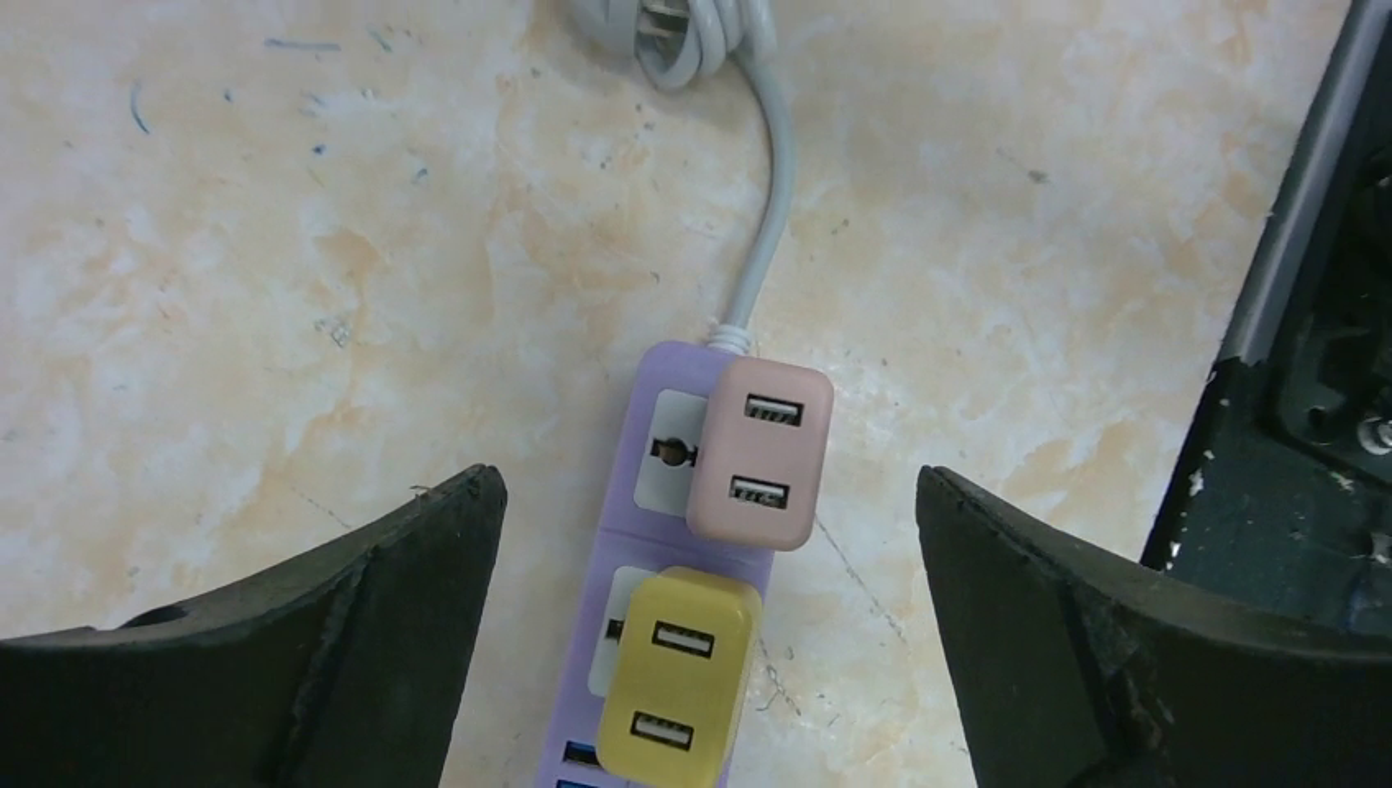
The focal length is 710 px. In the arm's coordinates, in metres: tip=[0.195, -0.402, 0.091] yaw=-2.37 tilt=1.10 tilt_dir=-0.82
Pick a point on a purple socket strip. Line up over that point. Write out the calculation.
Purple socket strip: at (645, 540)
Where the gripper would land: (707, 486)
Error right in the image ≈ -0.015 m
Error up in the image ≈ -0.011 m
Image right, in the arm's axes = (cos(yaw), sin(yaw)) = (cos(-2.37), sin(-2.37)) = (-0.717, -0.697)
Image up, in the arm's axes = (-sin(yaw), cos(yaw)) = (0.697, -0.717)
Move = error right · image right + error up · image up = -0.015 · (-0.717, -0.697) + (-0.011) · (0.697, -0.717) = (0.003, 0.018) m
New position = tip + move = (0.195, -0.402) + (0.003, 0.018) = (0.198, -0.384) m
Length of the move = √(0.003² + 0.018²) = 0.018 m
Already lined up (within 0.02 m)? 0.018 < 0.02, so yes
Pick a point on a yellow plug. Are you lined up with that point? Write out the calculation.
Yellow plug: at (673, 701)
Where the gripper would land: (707, 486)
Error right in the image ≈ -0.007 m
Error up in the image ≈ -0.043 m
Image right, in the arm's axes = (cos(yaw), sin(yaw)) = (cos(-2.37), sin(-2.37)) = (-0.717, -0.697)
Image up, in the arm's axes = (-sin(yaw), cos(yaw)) = (0.697, -0.717)
Move = error right · image right + error up · image up = -0.007 · (-0.717, -0.697) + (-0.043) · (0.697, -0.717) = (-0.025, 0.036) m
New position = tip + move = (0.195, -0.402) + (-0.025, 0.036) = (0.170, -0.366) m
Length of the move = √((-0.025)² + 0.036²) = 0.044 m
Lined up (within 0.02 m)? 0.044 ≥ 0.02, so no
